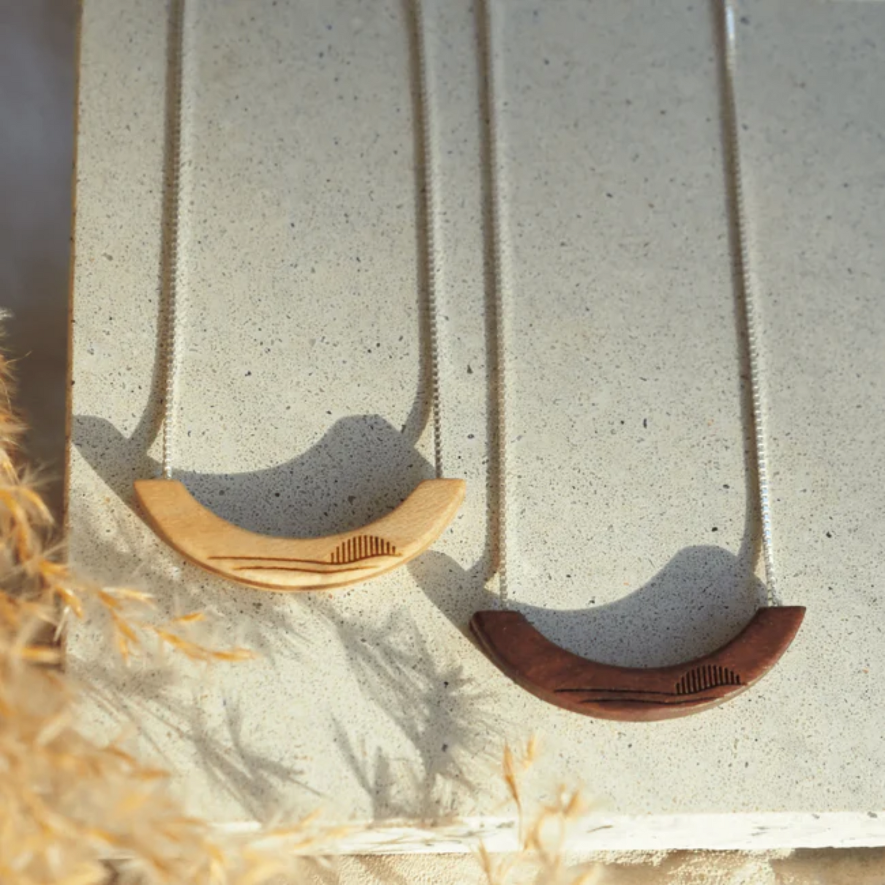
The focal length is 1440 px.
### How far away from the viewer does the dark brown wood pendant at column 634, row 682 sit?
The depth is 0.260 m.

### How far away from the viewer does the crescent shaped pendant at column 299, row 551 sit?
Around 0.258 m.

